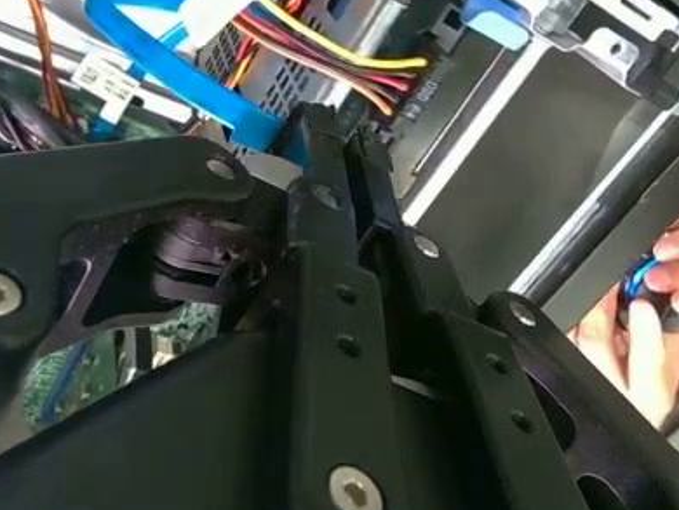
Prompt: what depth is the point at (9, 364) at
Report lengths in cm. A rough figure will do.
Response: 7 cm

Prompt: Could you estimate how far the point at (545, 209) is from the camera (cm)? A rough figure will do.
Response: 22 cm

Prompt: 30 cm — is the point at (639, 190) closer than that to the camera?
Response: yes

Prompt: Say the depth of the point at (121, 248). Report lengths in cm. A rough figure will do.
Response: 11 cm

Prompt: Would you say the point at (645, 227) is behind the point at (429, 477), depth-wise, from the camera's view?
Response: yes

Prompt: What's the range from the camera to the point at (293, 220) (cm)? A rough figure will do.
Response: 11 cm

